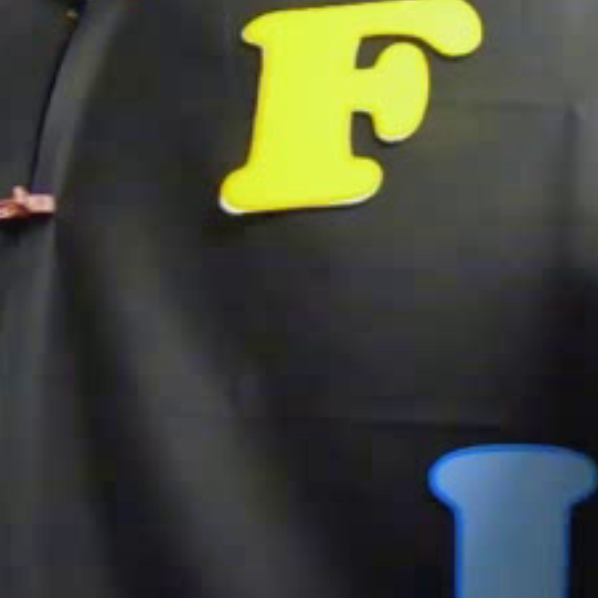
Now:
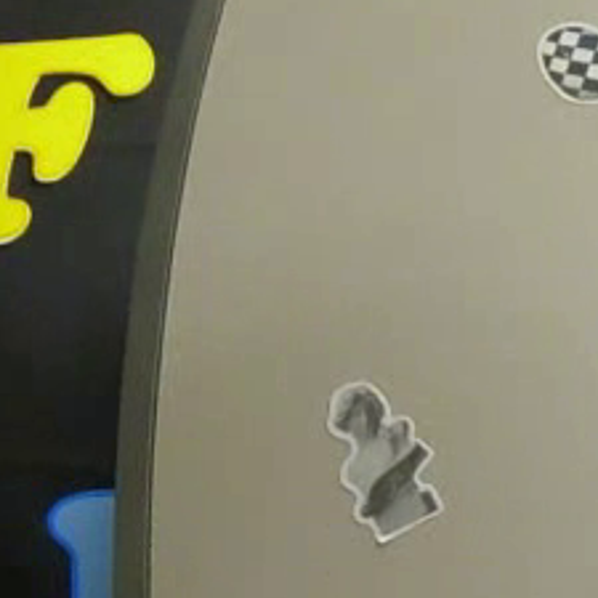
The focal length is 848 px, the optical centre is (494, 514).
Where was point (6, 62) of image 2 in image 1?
[319, 26]
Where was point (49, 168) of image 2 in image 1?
[392, 127]
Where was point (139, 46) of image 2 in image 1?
[461, 7]
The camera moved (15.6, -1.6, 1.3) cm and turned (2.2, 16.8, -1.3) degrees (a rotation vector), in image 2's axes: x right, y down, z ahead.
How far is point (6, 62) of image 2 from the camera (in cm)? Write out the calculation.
In image 1: (319, 26)
Lens distortion: too large to triangulate
Depth by eye ≈ 77.8 cm
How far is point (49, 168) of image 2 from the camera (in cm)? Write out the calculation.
In image 1: (392, 127)
Lens distortion: too large to triangulate
Depth by eye ≈ 80.3 cm
